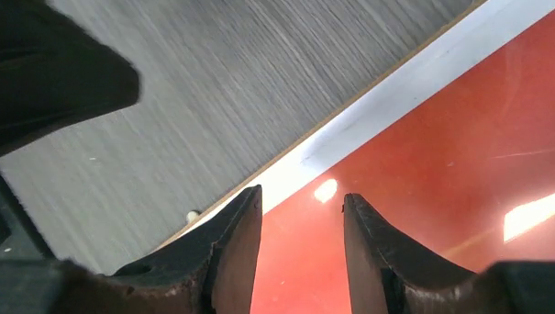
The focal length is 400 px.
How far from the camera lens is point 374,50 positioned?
0.164m

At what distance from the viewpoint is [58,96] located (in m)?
0.121

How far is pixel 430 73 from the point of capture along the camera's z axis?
0.507 feet

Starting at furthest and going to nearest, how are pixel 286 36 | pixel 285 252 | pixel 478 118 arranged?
pixel 285 252 → pixel 286 36 → pixel 478 118

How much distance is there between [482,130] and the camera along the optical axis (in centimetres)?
15.1

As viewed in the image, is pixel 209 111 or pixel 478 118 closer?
pixel 478 118

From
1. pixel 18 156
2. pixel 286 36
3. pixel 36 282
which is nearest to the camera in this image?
pixel 36 282

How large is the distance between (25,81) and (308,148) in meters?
0.111

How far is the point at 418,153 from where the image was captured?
164mm

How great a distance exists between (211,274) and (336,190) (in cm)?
11.6

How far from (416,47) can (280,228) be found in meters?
0.107

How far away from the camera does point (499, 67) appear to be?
144mm

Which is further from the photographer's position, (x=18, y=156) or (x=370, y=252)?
(x=18, y=156)

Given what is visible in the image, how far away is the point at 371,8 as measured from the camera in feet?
0.531

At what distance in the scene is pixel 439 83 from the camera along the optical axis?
154 mm

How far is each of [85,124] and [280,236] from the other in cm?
13.9

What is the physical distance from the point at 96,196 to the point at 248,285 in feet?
0.575

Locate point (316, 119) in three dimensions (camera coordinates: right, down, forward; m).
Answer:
(0.018, -0.017, 0.182)

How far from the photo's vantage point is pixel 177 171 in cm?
22.4

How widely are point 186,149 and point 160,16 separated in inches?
2.74

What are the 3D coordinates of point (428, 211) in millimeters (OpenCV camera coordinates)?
(65, 24, 167)

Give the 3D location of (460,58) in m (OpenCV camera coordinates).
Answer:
(0.071, -0.038, 0.148)

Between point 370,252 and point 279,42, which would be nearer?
point 370,252
